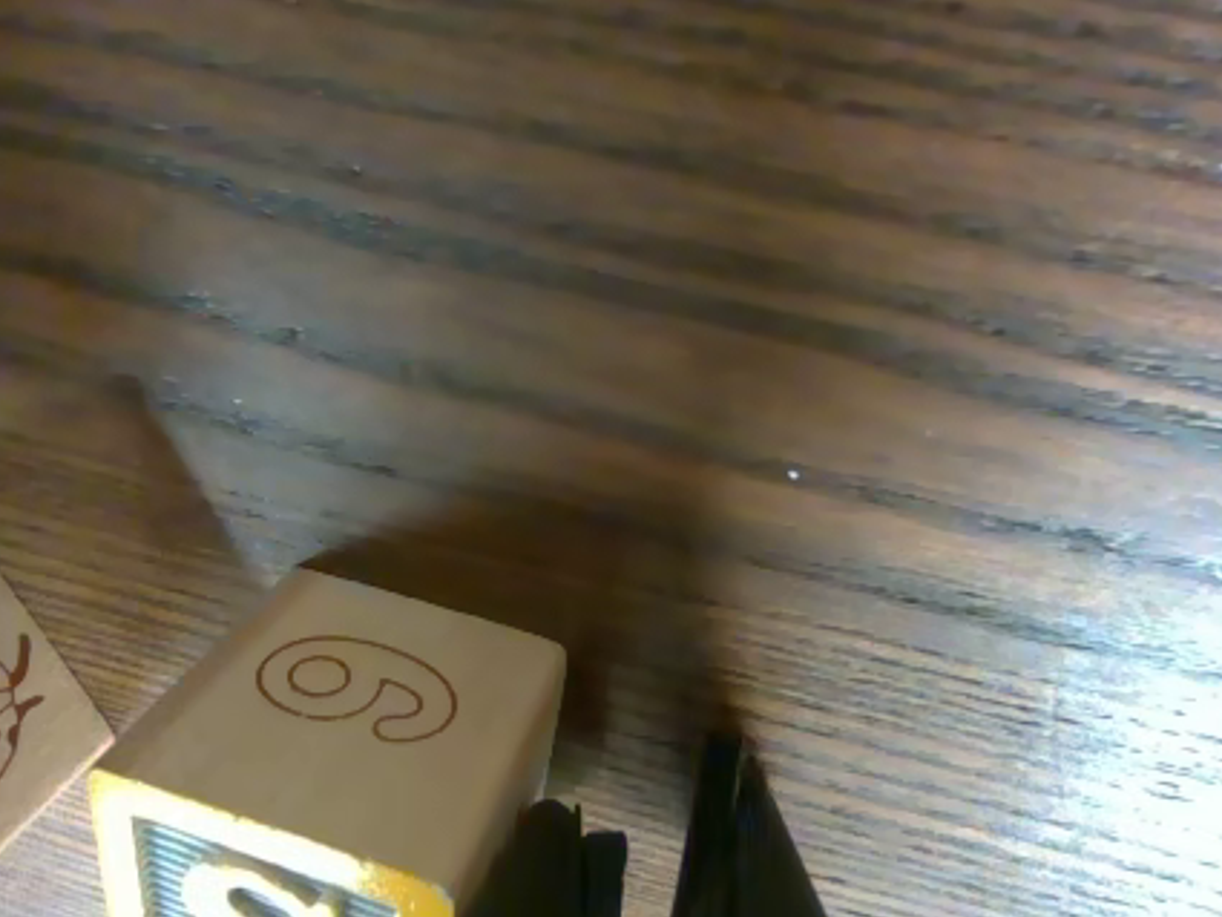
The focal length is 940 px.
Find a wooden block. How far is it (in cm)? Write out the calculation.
Position in the image: (314, 789)
Opposite edges: (112, 753), (484, 865)
Size in the image = sqrt((484 - 112)^2 + (865 - 753)^2) = 388 px
True size ≈ 3.2 cm
Depth = focal length * true size / size in the image = 940 * 3.2 / 388 = 7.8 cm
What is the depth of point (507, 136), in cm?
7.2
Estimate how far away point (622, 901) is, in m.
0.07
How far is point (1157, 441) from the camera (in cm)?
6.9
